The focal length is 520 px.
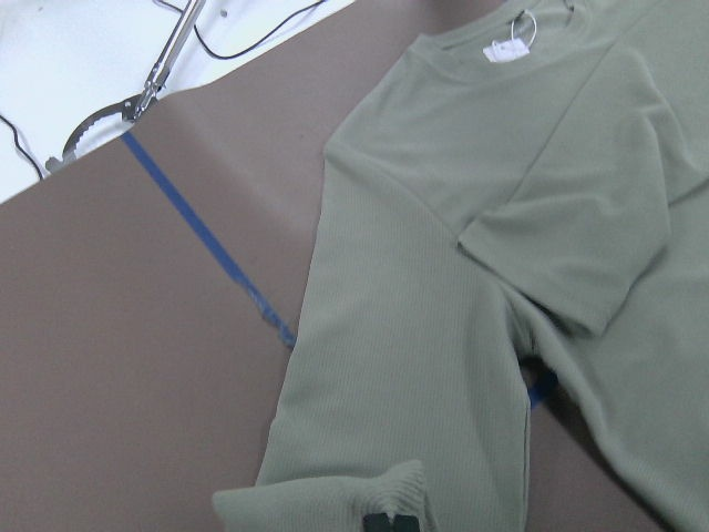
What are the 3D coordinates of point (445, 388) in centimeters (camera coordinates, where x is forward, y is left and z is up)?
(34.5, -6.1, -8.0)

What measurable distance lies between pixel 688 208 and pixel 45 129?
0.702 metres

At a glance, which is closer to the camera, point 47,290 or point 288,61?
point 47,290

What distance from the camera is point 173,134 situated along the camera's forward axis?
474mm

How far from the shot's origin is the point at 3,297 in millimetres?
401

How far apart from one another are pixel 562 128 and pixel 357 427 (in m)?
0.307

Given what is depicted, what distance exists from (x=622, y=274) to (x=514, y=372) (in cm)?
10.7

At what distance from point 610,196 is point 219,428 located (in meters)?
0.336

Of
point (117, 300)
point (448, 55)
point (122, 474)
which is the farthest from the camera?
point (448, 55)

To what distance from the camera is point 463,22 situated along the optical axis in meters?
0.530

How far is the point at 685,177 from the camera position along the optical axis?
407 mm

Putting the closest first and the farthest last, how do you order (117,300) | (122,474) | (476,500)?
(476,500) → (122,474) → (117,300)

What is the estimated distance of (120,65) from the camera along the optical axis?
69.3 centimetres

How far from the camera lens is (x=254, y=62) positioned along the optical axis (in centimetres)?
51.9

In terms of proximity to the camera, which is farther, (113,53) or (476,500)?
(113,53)

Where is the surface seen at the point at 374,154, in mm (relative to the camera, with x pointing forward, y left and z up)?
(446, -17, 99)

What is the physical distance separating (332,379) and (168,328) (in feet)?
0.423

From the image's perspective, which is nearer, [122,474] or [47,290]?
[122,474]

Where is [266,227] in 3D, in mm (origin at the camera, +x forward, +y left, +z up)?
(418, 72, 34)

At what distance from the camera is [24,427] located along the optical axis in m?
0.350

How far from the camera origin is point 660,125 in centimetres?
43.3

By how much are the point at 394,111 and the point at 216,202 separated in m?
0.180

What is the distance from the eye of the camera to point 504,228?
0.395 m
